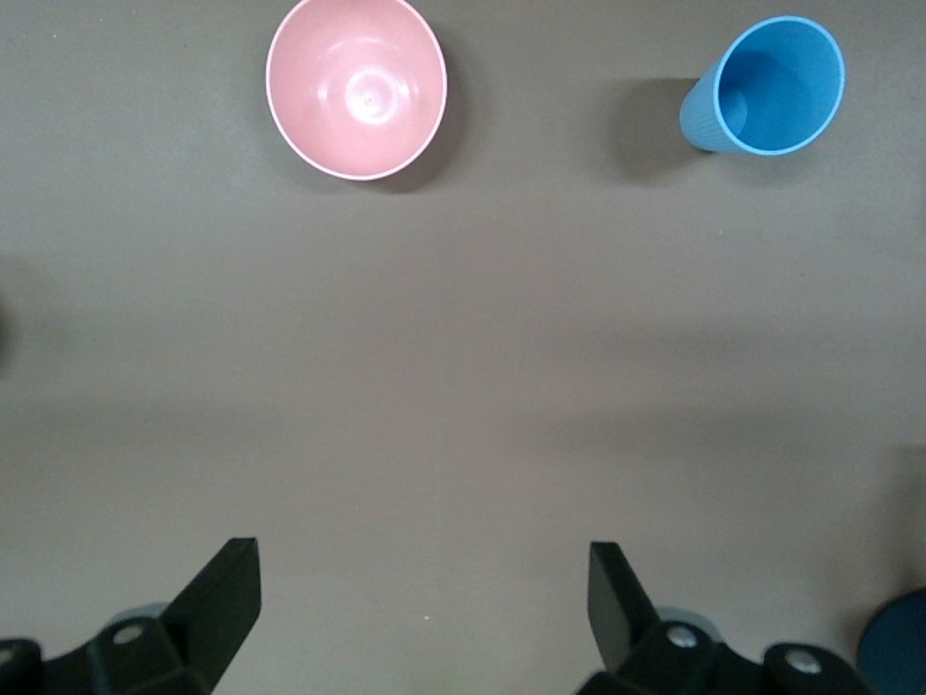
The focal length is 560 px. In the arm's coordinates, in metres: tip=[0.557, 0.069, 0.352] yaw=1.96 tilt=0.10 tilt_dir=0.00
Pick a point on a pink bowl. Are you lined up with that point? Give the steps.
Pink bowl: pixel (358, 89)
Spot straight below the gripper: (466, 333)
Error right in the picture ≈ -0.084 m
Error up in the picture ≈ 0.205 m
Picture right, in the arm's axes = (cos(yaw), sin(yaw)) = (cos(1.96), sin(1.96)) = (-0.379, 0.925)
Picture up, in the arm's axes = (-sin(yaw), cos(yaw)) = (-0.925, -0.379)
Move = error right × picture right + error up × picture up = -0.084 × (-0.379, 0.925) + 0.205 × (-0.925, -0.379) = (-0.158, -0.155) m
Target = tip + move = (0.557, 0.069) + (-0.158, -0.155) = (0.399, -0.086) m
Length of the move = √((-0.158)² + (-0.155)²) = 0.221 m
Lined up (within 0.02 m)? 0.221 ≥ 0.02, so no
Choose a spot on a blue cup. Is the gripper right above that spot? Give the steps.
Blue cup: pixel (769, 91)
Spot straight below the gripper: (466, 333)
Error right in the picture ≈ 0.235 m
Error up in the picture ≈ 0.192 m
Picture right, in the arm's axes = (cos(yaw), sin(yaw)) = (cos(1.96), sin(1.96)) = (-0.379, 0.925)
Picture up, in the arm's axes = (-sin(yaw), cos(yaw)) = (-0.925, -0.379)
Move = error right × picture right + error up × picture up = 0.235 × (-0.379, 0.925) + 0.192 × (-0.925, -0.379) = (-0.267, 0.145) m
Target = tip + move = (0.557, 0.069) + (-0.267, 0.145) = (0.290, 0.214) m
Length of the move = √((-0.267)² + 0.145²) = 0.304 m
Lined up (within 0.02 m)? 0.304 ≥ 0.02, so no
